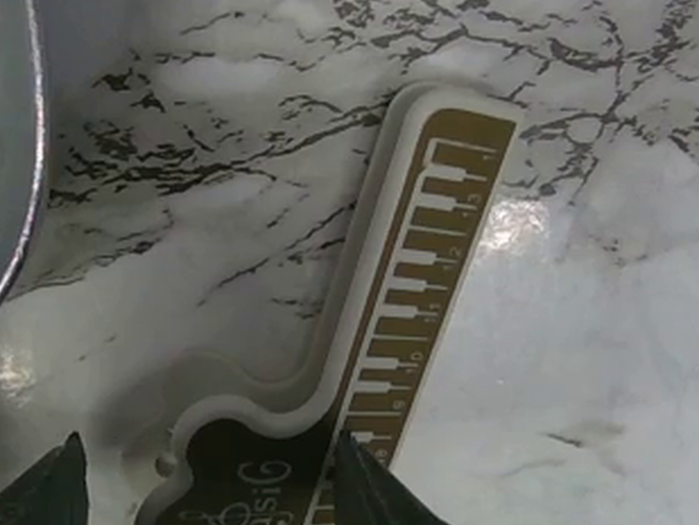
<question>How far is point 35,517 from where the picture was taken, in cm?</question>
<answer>roughly 10.5 cm</answer>
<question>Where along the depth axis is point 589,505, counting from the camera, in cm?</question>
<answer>roughly 17.3 cm</answer>
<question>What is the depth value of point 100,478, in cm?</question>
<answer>roughly 15.6 cm</answer>
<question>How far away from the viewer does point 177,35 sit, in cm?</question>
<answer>roughly 13.5 cm</answer>
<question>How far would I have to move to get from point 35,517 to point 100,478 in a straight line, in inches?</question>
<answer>roughly 2.0 in</answer>
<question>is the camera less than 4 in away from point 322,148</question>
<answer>no</answer>
